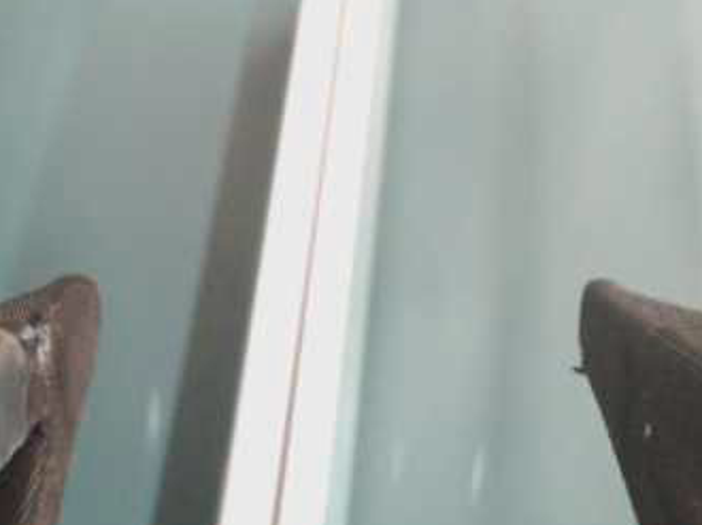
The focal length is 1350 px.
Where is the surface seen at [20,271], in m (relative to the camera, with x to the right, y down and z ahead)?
(-0.118, 0.003, 0.487)

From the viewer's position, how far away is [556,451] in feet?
1.621

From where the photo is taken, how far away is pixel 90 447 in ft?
1.500

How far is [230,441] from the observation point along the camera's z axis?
46.9cm

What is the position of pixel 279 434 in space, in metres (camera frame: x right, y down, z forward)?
(-0.025, 0.060, 0.473)

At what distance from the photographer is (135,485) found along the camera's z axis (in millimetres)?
453

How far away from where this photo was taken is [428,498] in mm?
473

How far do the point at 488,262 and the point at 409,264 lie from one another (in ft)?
0.107

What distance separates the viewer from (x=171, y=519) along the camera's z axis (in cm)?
44.9

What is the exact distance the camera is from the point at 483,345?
51.4cm

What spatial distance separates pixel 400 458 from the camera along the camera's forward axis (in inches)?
18.87

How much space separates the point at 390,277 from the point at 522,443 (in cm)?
8.2

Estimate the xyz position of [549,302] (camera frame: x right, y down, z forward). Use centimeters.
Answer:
(7.8, 1.6, 53.1)

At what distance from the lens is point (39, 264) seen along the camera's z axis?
49.1 cm
